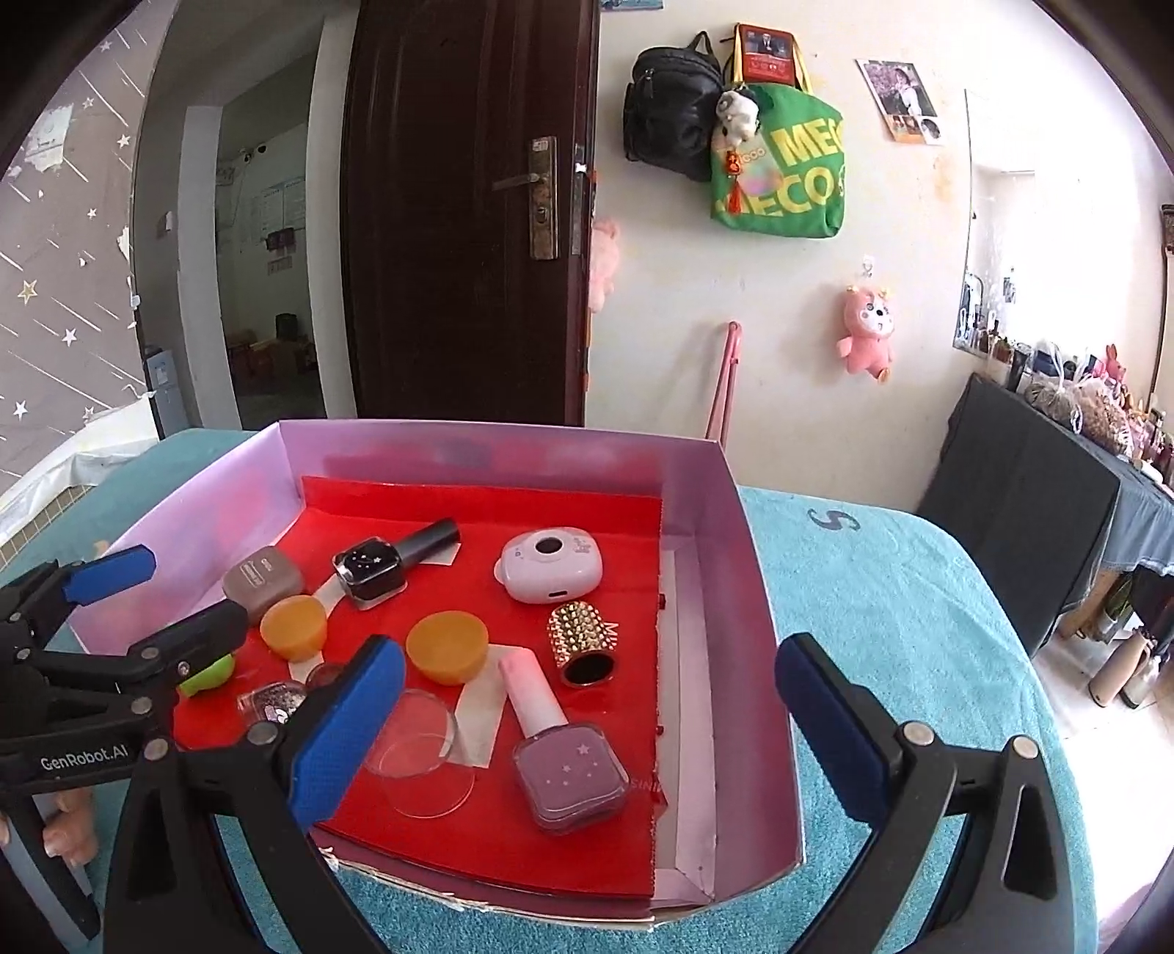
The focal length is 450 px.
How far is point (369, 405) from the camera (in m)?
1.256
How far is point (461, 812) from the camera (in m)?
0.131
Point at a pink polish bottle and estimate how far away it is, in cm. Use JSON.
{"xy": [572, 776], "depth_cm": 12.9}
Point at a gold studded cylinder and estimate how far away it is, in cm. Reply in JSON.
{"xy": [580, 637], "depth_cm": 17.7}
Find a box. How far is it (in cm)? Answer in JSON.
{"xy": [727, 833], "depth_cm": 11.5}
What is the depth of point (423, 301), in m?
0.959
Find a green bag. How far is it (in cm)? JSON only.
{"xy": [780, 183], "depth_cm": 70.5}
